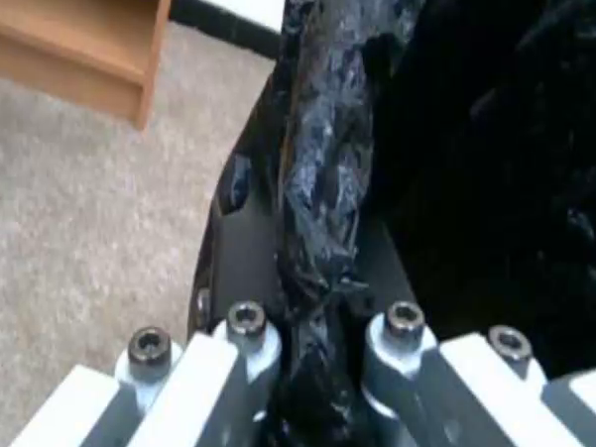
<question>which is deeper pixel (24, 163) or pixel (294, 365)</question>
<answer>Pixel (24, 163)</answer>
<question>which is deeper pixel (28, 128) or pixel (391, 46)</question>
<answer>Pixel (28, 128)</answer>
<question>how far away is pixel (47, 197) from the camera in this shot
(Unit: inches)</question>
<answer>Around 20.9 inches</answer>
<question>Depth of pixel (25, 77) from the viewer? (Unit: inches)</question>
<answer>Around 24.5 inches</answer>
<question>the depth at pixel (140, 26)? (Unit: inches)</question>
<answer>Around 28.3 inches</answer>
